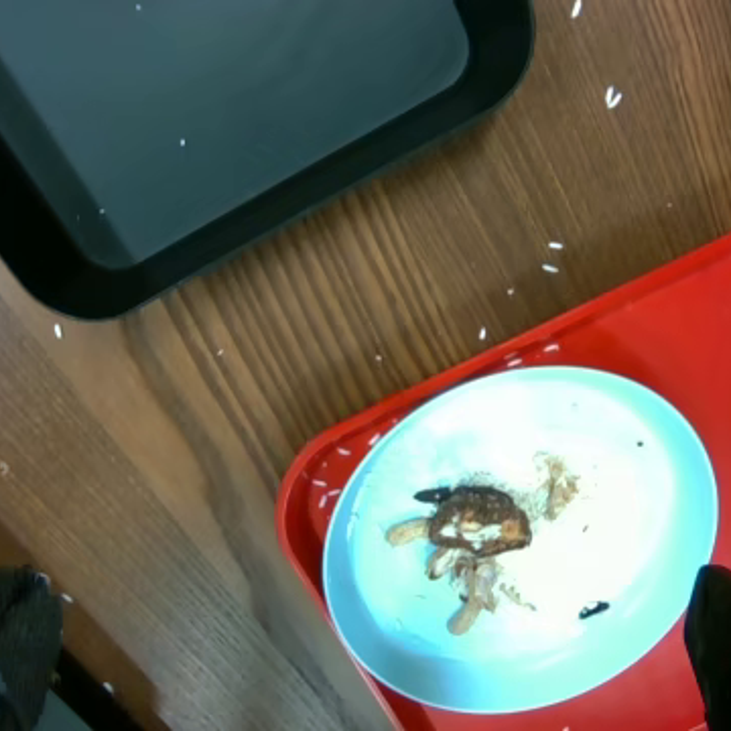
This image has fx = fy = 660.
Checking: how far is the light blue plate at (581, 415) from my camera right now?
(a) 59 centimeters
(b) 29 centimeters
b

Which way is the light blue plate at (581, 415), left or right of the gripper jaws?
(a) left
(b) right
b

Left or right of the claw is the black tray at (94, 287)?
(a) left
(b) right
a

What's the range from the camera to the black tray at (94, 287)?
(a) 6 centimeters
(b) 12 centimeters
(c) 24 centimeters
(d) 49 centimeters
c

